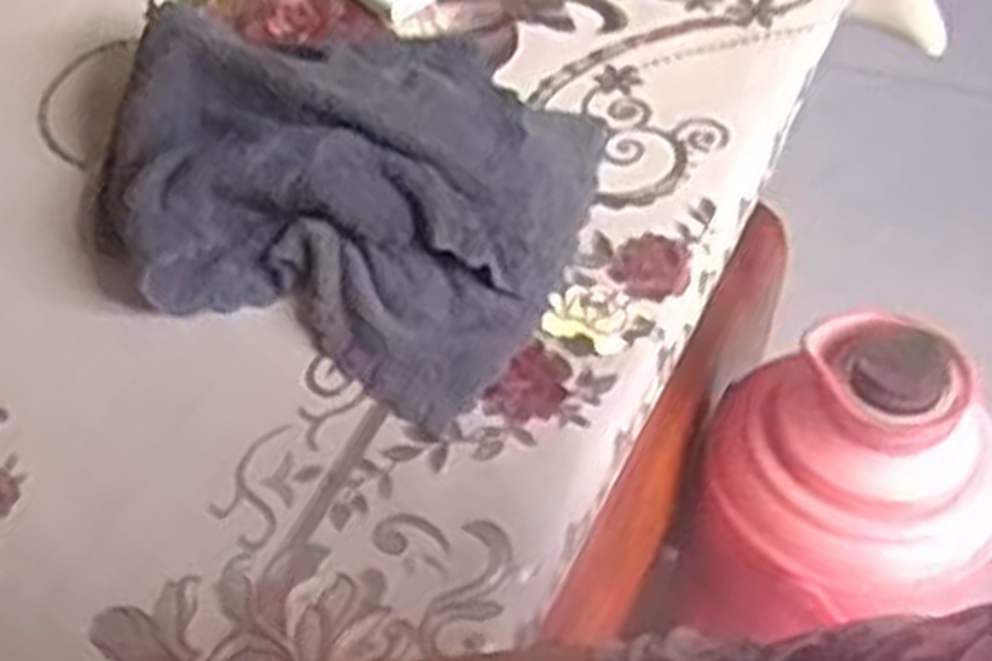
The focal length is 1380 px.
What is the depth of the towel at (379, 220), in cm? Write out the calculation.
Edge pixels: (126, 91), (557, 289)
Actual span ≈ 18.6 cm
Apparent span = √((557 − 126)² + (289 − 91)²) = 474 px
Distance from the camera = focal length × actual span / apparent span = 1380 × 18.6 / 474 = 54.2 cm
